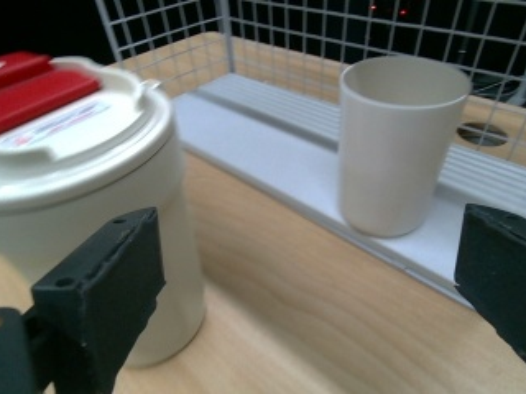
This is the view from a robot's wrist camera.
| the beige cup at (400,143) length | 11.9 cm. |
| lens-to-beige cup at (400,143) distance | 20.0 cm. |
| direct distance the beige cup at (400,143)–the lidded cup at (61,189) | 16.5 cm. |
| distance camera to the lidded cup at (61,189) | 11.3 cm. |
